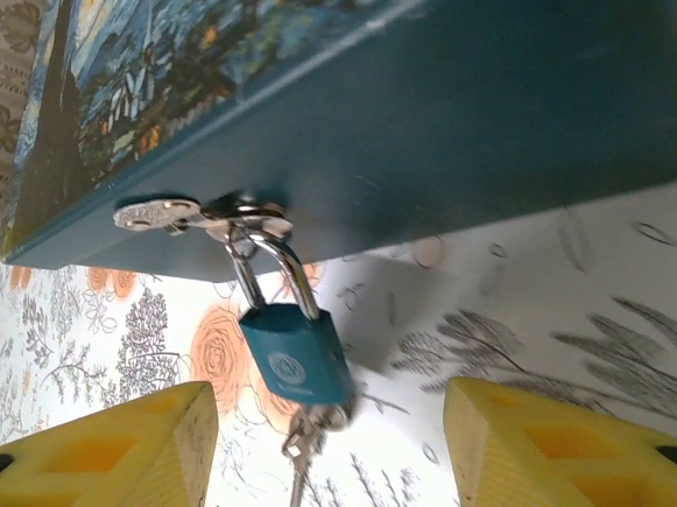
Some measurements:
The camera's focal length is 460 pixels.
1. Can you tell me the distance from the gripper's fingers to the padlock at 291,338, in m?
~0.018 meters
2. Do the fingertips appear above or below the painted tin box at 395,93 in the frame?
below
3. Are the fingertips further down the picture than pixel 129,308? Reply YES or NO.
YES
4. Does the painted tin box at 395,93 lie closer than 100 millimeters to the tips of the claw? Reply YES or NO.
YES
